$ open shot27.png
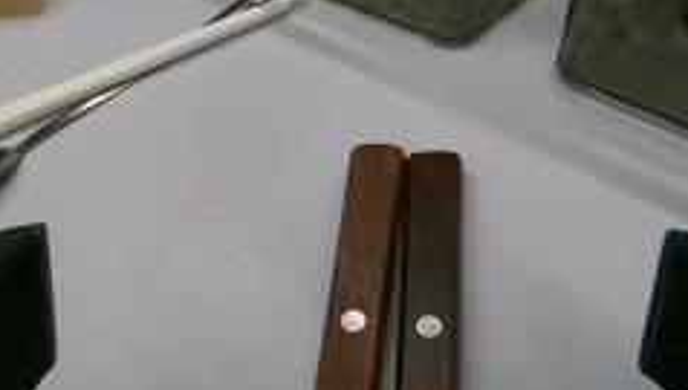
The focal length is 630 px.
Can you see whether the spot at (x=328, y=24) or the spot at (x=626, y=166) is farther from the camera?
spot at (x=328, y=24)
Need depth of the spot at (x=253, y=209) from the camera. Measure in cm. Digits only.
18.9
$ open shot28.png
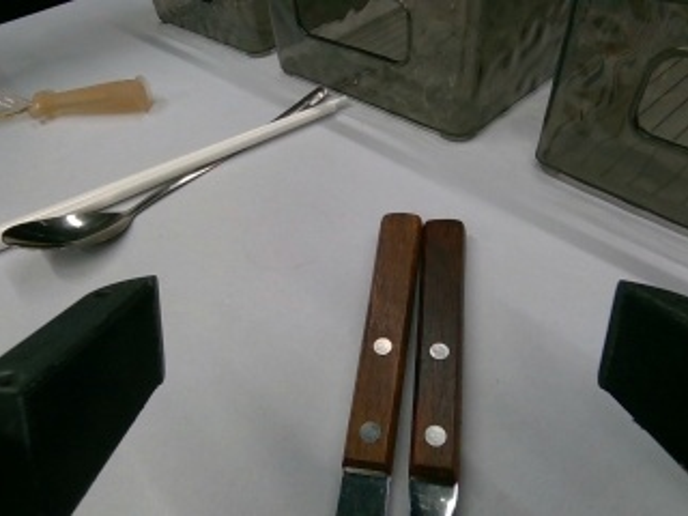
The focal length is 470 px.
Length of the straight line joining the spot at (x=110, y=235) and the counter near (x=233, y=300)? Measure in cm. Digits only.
7.3
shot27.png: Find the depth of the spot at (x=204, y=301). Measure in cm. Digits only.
16.7
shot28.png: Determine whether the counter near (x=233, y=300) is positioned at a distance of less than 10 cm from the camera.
No.
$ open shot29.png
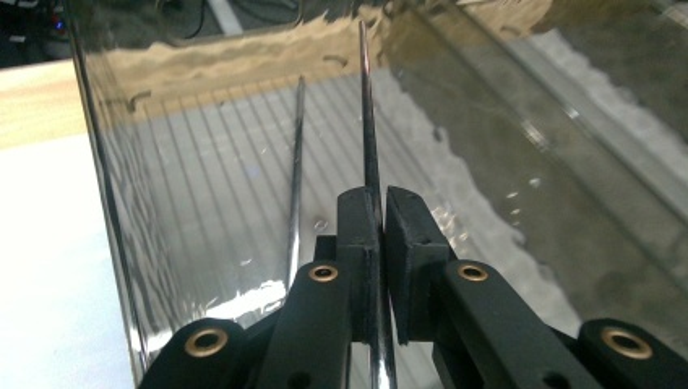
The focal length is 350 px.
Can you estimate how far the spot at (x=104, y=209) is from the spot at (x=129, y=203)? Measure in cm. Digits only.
2.1
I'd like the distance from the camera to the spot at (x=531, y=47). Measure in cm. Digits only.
31.0
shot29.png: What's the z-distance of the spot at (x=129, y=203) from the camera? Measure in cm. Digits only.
12.0
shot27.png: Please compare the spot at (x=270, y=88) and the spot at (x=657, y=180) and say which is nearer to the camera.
spot at (x=657, y=180)
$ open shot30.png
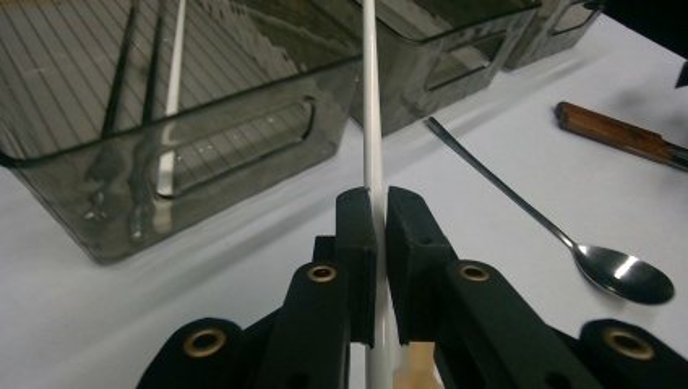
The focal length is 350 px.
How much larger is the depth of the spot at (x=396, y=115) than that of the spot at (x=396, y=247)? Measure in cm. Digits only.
15.9
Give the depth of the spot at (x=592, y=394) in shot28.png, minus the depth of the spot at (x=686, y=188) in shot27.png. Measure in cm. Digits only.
-4.3
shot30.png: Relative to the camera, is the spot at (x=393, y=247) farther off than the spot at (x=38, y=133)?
No.
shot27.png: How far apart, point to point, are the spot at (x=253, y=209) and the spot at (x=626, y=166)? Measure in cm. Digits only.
10.9
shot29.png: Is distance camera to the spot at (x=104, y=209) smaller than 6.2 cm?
No.
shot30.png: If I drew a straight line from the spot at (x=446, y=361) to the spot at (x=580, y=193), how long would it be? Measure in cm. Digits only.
25.6
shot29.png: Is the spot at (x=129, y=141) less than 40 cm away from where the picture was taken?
Yes.
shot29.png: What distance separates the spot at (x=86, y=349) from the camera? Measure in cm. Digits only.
14.5
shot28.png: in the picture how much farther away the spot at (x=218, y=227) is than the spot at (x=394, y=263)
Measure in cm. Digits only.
4.3
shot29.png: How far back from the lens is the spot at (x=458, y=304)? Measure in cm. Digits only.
6.2
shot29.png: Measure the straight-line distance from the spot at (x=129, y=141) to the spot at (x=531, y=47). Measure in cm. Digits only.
32.3
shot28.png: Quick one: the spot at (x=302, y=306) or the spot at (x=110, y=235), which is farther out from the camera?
spot at (x=110, y=235)
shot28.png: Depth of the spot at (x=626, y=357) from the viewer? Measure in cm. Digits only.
8.7
